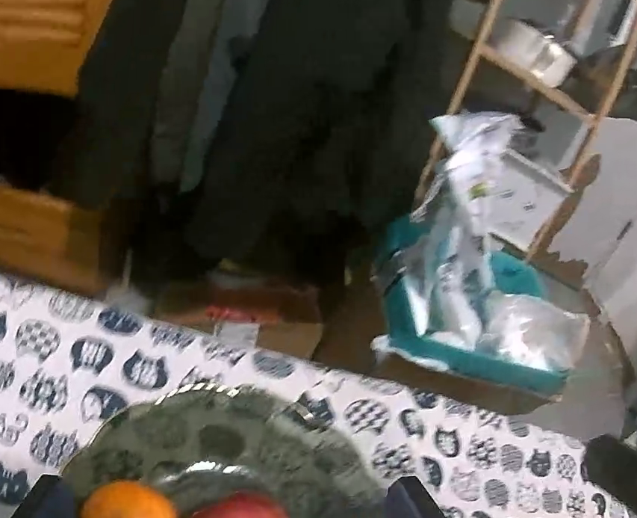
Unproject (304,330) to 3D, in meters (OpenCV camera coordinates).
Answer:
(-0.024, 0.123, 0.794)

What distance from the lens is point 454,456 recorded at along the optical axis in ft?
1.389

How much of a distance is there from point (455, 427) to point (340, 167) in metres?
0.383

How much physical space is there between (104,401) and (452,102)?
71.5 cm

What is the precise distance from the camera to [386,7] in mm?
496

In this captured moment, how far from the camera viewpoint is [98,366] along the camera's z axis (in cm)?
34.7

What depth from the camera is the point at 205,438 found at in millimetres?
348

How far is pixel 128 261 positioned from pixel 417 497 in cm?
89.4

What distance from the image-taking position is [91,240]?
74.1 cm

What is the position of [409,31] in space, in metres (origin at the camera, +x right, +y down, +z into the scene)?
(0.128, -0.297, 0.537)

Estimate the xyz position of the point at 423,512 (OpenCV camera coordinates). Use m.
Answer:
(0.026, 0.054, 0.090)

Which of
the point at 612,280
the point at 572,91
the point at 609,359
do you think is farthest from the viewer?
the point at 612,280

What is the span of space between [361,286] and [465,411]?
0.311 m

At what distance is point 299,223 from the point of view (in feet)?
2.309

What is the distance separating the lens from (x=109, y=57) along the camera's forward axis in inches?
19.51

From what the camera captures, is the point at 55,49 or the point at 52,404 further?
the point at 55,49

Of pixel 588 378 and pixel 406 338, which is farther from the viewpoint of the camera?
pixel 588 378

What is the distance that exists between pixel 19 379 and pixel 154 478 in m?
0.144

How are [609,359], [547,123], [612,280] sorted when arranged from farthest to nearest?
[612,280], [609,359], [547,123]

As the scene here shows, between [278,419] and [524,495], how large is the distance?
0.992 feet

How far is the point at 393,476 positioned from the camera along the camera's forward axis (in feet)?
1.189

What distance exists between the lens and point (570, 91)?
861 millimetres

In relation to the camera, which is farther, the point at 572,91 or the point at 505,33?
the point at 572,91
